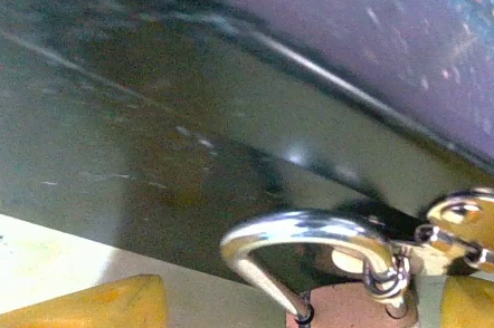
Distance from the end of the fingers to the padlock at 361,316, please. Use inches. 0.6 inches.
